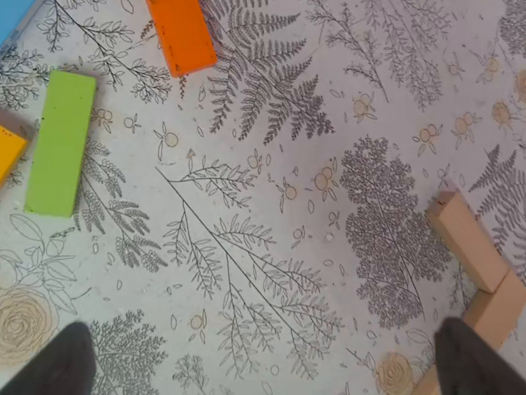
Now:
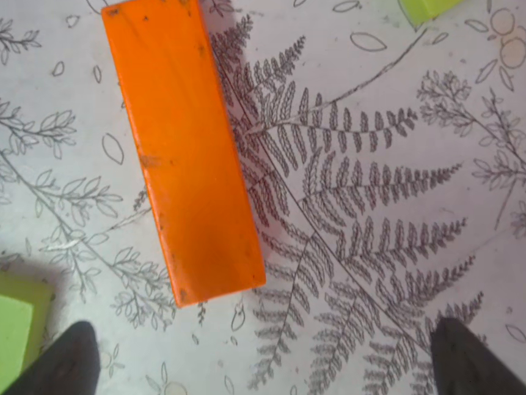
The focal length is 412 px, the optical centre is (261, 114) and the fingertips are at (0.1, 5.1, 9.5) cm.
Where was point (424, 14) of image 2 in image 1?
out of view
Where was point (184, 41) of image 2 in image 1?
out of view
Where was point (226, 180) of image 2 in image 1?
[194, 13]
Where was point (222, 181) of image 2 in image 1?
[192, 13]
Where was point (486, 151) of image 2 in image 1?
[310, 7]
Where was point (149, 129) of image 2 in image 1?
out of view
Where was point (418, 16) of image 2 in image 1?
out of view
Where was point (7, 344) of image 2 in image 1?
[81, 102]
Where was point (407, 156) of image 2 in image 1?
[275, 9]
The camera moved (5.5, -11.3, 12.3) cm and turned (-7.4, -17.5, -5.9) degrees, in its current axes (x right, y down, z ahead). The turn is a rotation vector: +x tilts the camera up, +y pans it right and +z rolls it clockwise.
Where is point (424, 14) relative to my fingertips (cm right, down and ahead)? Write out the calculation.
Same point in image 1: out of view, so can't triangulate
Depth by eye ≈ 12.7 cm
Right of the camera ≈ 5.0 cm
Down from the camera ≈ -2.9 cm
From the fingertips = (right, down, depth) - fingertips = (5.0, -2.9, 12.7) - (0.1, 5.1, 9.5) = (4.9, -8.0, 3.2) cm
Between the fingers? no
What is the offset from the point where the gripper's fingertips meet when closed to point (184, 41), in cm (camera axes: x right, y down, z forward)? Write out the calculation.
Same point in image 1: out of view, so can't triangulate
Depth by eye ≈ 12.5 cm
Right of the camera = (x - centre x) * depth / focal length = (184 - 261) * 12.5 / 412 = -2.3 cm
Down from the camera = (y - centre y) * depth / focal length = (41 - 114) * 12.5 / 412 = -2.2 cm
From the fingertips = (right, down, depth) - fingertips = (-2.3, -2.2, 12.5) - (0.1, 5.1, 9.5) = (-2.4, -7.3, 3.0) cm
Between the fingers? no
